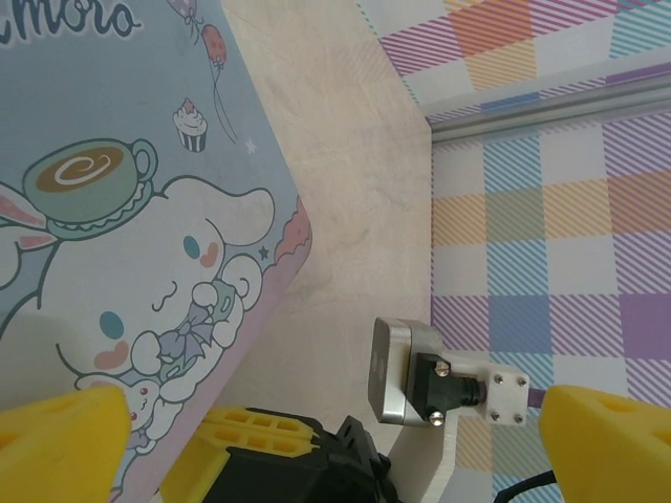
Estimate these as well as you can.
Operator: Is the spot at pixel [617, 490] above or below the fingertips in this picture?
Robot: below
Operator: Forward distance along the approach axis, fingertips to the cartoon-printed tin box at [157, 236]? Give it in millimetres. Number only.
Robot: 42
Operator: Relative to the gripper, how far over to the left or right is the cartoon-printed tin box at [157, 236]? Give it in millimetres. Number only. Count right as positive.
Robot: -51
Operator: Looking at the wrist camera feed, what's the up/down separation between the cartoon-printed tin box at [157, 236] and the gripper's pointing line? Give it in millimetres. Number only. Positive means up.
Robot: 24
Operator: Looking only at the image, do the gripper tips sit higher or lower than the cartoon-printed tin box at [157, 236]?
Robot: lower
